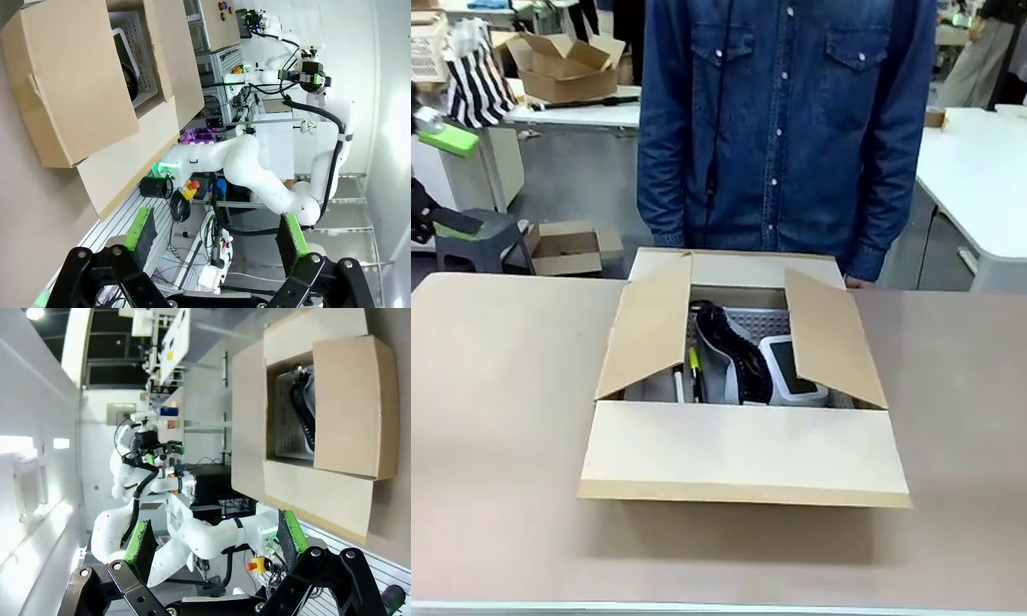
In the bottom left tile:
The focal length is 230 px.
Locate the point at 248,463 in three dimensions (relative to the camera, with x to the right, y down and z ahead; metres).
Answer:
(0.168, -0.014, 0.920)

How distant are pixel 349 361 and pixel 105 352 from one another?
617.2 cm

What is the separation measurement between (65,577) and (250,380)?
3848 mm

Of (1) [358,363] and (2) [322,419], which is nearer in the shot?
(1) [358,363]

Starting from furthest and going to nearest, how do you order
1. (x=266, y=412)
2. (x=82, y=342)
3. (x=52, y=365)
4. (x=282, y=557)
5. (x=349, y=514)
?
(x=82, y=342) → (x=52, y=365) → (x=282, y=557) → (x=266, y=412) → (x=349, y=514)

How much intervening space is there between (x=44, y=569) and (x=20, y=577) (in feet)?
2.714

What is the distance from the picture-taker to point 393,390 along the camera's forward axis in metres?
0.312

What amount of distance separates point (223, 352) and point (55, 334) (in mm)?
4577

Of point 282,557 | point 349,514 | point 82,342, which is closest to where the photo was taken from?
point 349,514

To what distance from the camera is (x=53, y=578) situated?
8.272ft

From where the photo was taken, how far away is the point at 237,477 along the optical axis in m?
0.999

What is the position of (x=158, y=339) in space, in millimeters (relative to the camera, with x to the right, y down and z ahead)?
(-1036, -2787, 4514)

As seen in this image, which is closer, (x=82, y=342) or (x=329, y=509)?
(x=329, y=509)

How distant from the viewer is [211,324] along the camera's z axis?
3.154m

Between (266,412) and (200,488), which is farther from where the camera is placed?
(200,488)

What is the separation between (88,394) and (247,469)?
5.421 meters

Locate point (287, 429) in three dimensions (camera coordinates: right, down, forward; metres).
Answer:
(0.224, -0.105, 0.613)

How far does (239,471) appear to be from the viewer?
0.989 m

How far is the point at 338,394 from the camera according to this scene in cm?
37.4

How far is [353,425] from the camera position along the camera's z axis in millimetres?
352

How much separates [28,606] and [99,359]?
548.2 cm

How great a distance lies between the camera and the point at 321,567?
9.0 centimetres

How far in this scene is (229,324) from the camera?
262.1 cm
